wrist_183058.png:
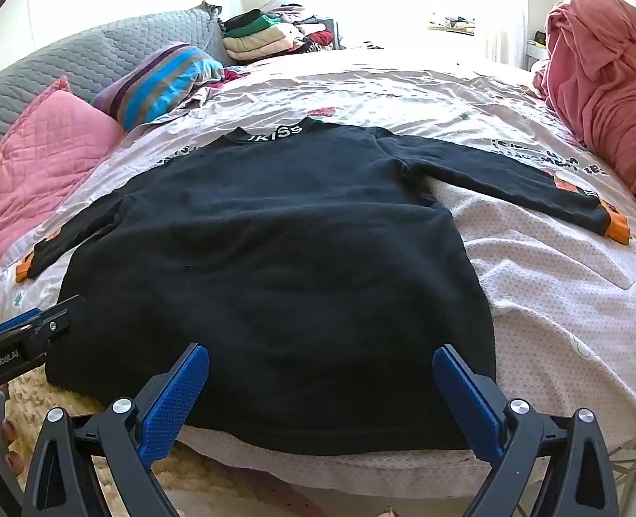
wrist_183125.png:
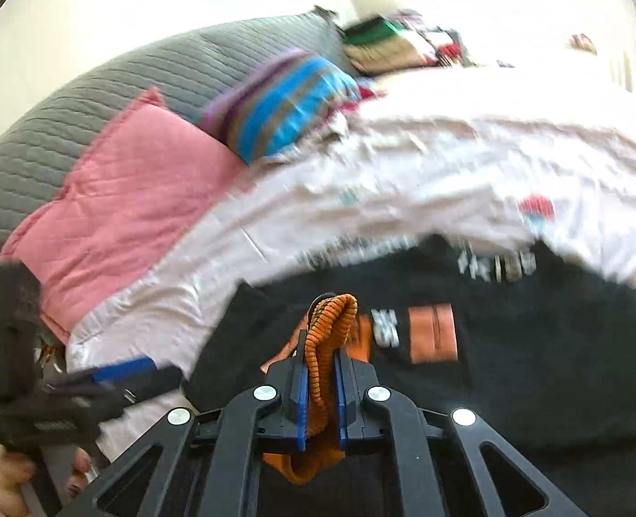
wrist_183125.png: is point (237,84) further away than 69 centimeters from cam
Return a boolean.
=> true
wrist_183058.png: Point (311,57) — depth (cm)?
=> 125.3
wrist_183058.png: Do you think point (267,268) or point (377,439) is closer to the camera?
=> point (377,439)
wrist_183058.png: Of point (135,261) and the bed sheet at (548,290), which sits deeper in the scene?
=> point (135,261)
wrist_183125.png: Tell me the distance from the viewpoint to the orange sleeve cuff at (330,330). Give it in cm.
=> 10.9
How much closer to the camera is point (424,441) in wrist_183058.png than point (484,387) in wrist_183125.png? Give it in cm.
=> 4.1
